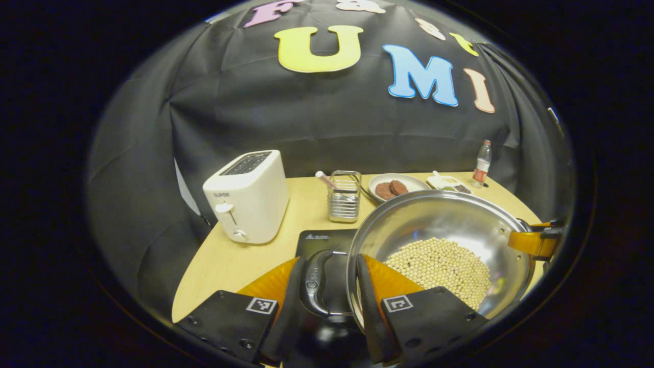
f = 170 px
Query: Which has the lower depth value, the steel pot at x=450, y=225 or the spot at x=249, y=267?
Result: the steel pot at x=450, y=225
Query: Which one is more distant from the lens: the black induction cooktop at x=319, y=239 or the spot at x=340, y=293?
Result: the black induction cooktop at x=319, y=239
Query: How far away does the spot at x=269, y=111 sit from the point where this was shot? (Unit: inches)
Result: approximately 20.0 inches
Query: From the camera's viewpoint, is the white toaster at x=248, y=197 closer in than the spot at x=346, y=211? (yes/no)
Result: yes
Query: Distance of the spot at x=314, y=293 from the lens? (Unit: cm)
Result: approximately 9.6 centimeters
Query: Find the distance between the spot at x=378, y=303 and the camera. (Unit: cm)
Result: approximately 6.7 centimeters
